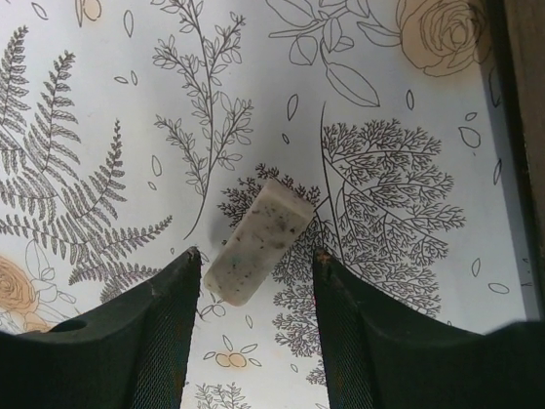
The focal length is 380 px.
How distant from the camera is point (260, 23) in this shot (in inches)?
4.71

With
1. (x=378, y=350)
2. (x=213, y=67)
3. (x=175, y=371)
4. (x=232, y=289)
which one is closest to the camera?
(x=378, y=350)

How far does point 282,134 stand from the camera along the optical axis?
134 millimetres

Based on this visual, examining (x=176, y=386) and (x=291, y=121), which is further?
(x=291, y=121)

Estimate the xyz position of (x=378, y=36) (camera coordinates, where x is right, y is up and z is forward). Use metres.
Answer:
(0.032, 0.050, 0.114)

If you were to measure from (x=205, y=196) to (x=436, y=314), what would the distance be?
0.103 metres

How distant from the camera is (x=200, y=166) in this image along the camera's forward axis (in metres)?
0.146

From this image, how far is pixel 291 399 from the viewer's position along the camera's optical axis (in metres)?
0.194

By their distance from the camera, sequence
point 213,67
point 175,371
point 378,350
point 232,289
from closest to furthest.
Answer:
point 378,350
point 175,371
point 213,67
point 232,289

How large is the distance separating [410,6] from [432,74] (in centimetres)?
2.0

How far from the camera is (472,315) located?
0.149 metres

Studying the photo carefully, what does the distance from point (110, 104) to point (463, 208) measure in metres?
0.133

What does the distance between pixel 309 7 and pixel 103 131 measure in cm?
9.0

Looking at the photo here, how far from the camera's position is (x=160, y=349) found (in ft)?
0.288

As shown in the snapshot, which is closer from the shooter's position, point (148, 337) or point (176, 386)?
point (148, 337)

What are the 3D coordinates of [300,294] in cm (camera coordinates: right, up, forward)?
(1.2, -3.8, 16.3)

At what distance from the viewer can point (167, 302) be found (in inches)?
3.74

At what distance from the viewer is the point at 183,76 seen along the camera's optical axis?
0.434ft

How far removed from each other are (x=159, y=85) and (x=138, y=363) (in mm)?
97

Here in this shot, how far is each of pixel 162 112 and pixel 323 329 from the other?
94 millimetres

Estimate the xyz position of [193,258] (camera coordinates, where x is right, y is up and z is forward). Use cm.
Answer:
(-2.7, -1.8, 13.0)

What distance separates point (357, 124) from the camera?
127 millimetres
